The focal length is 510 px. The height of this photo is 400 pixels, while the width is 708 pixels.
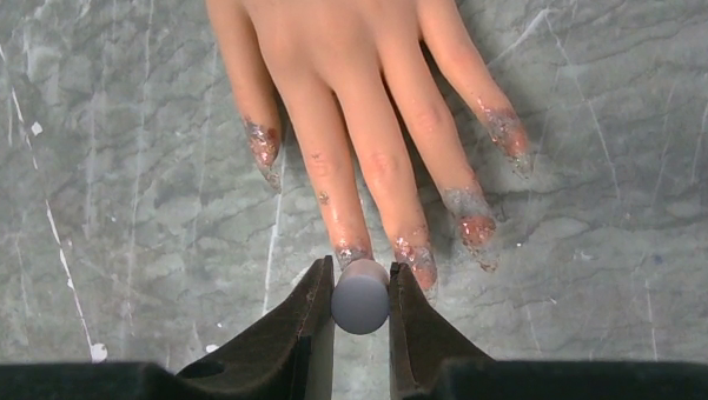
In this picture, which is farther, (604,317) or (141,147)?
(141,147)

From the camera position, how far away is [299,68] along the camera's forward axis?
0.174 metres

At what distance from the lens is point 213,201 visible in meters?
0.238

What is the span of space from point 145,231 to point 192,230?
1.13 inches

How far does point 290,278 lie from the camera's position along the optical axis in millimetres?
233

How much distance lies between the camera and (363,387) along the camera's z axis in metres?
0.234

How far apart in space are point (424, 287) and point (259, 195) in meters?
0.085

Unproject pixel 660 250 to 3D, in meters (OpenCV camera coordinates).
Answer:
(0.108, 0.018, 0.173)

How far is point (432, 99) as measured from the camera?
0.564ft

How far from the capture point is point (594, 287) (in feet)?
0.605

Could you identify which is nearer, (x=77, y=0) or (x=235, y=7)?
(x=235, y=7)

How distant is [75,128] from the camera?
25.7 centimetres

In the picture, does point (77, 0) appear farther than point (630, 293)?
Yes

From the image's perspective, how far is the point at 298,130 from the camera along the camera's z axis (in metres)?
0.185

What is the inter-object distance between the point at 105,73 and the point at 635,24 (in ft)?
0.726

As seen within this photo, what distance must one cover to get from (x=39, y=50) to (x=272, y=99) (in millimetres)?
136

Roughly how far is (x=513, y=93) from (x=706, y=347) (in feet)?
0.377

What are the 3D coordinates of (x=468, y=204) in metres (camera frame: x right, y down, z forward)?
(0.040, 0.001, 0.175)

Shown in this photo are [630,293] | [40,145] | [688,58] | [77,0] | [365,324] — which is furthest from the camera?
[40,145]

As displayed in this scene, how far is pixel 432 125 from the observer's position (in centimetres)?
17.3

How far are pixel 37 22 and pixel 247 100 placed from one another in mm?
131

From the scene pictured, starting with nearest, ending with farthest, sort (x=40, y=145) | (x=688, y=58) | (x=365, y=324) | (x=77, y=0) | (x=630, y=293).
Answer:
1. (x=365, y=324)
2. (x=688, y=58)
3. (x=630, y=293)
4. (x=77, y=0)
5. (x=40, y=145)

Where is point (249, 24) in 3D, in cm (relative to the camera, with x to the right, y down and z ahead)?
(-3.8, -6.3, 18.7)
